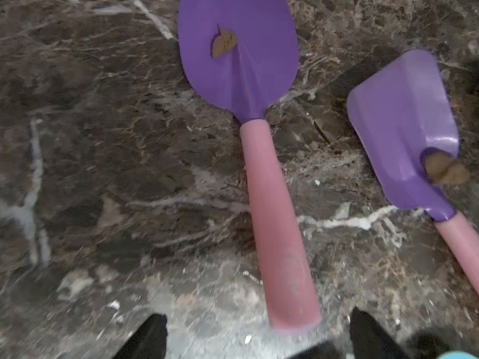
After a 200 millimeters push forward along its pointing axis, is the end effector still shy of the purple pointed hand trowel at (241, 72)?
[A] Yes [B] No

B

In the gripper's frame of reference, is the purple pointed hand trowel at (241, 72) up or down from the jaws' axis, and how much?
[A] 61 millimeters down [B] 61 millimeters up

B

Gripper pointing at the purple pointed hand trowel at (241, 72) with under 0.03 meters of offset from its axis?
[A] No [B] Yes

A

